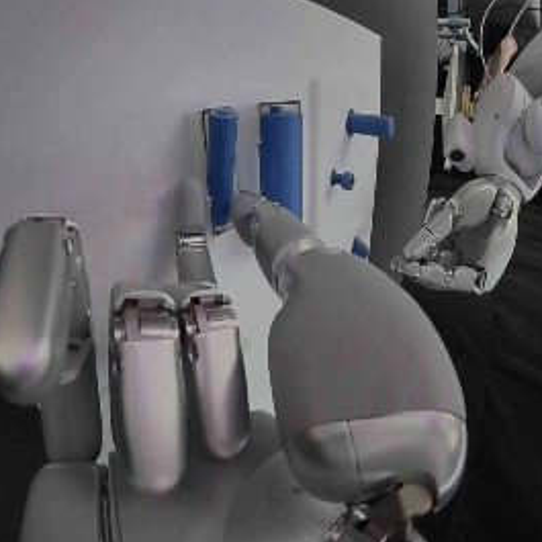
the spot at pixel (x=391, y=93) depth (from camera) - 13.4 in
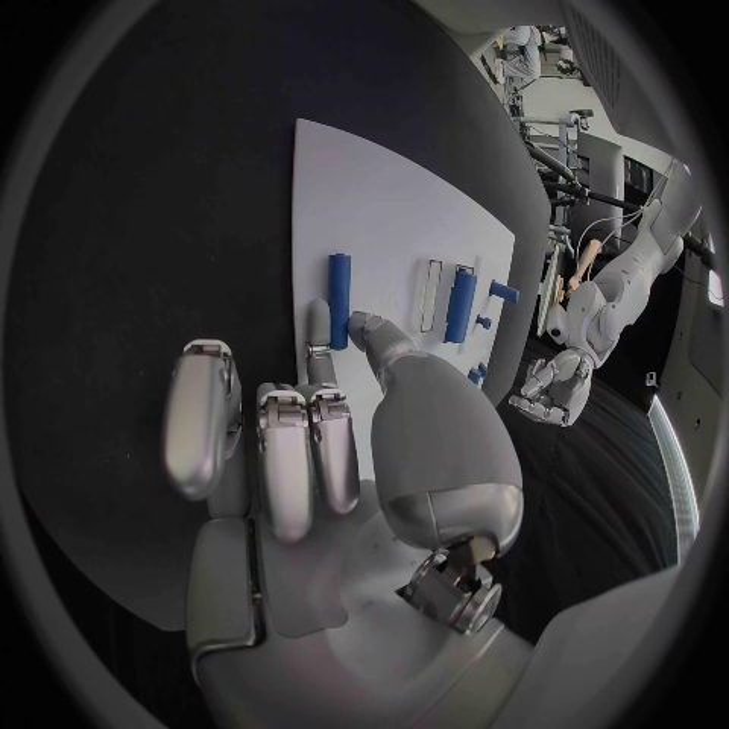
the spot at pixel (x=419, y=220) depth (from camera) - 6.2 in
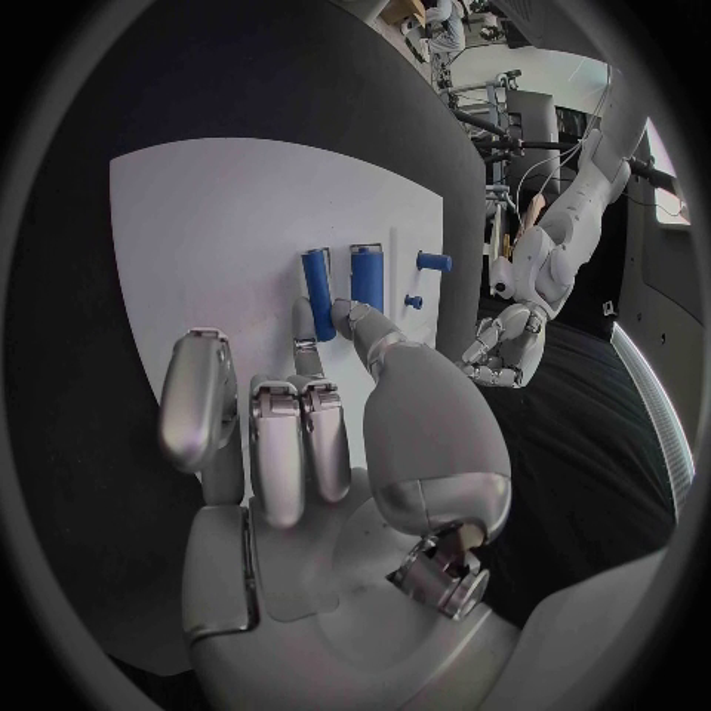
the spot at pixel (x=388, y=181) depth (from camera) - 7.1 in
